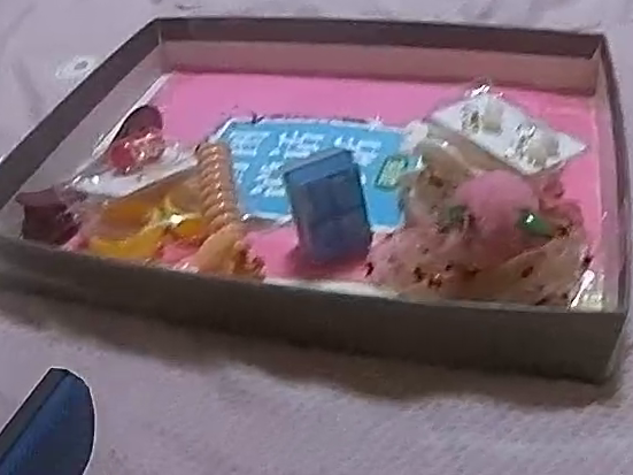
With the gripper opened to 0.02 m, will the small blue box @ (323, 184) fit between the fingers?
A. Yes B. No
B. No
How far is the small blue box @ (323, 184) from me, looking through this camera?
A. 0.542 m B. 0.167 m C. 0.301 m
C. 0.301 m
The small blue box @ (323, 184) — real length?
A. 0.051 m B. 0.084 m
A. 0.051 m
